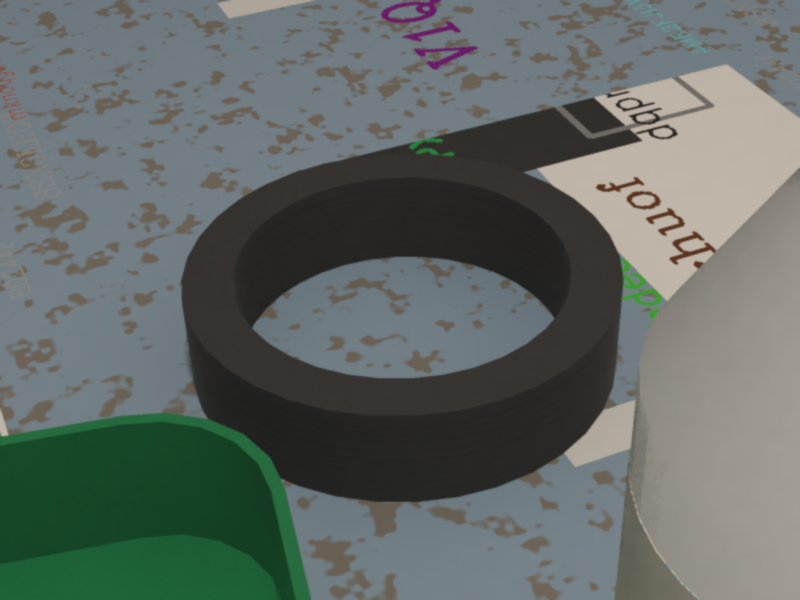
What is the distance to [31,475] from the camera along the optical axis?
0.856 feet

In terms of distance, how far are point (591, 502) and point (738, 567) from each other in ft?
0.47

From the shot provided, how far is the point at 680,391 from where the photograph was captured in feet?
0.48

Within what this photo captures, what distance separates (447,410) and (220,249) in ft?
0.25

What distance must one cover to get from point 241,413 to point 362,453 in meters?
0.03

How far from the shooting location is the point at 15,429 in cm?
30.8

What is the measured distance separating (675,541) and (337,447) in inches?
5.35

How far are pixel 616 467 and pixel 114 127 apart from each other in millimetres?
197

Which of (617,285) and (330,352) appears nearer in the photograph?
(617,285)

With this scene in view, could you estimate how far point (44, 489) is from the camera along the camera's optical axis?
0.26m

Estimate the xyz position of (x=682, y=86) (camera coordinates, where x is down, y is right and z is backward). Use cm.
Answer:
(-6.5, 8.6, -42.4)

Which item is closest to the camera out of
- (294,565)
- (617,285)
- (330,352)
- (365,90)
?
(294,565)

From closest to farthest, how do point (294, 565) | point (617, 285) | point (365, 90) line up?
point (294, 565) < point (617, 285) < point (365, 90)

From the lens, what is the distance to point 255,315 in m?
0.34

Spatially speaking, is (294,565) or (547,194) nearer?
(294,565)

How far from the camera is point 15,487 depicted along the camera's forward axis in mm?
262

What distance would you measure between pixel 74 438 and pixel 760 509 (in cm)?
15.4

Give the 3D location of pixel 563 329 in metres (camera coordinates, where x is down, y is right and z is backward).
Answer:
(0.006, 0.034, -0.293)

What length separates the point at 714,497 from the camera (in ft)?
0.46

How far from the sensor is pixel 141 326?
1.103 ft

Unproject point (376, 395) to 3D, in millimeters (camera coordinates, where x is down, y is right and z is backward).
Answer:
(19, -5, -277)

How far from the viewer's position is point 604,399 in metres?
0.31
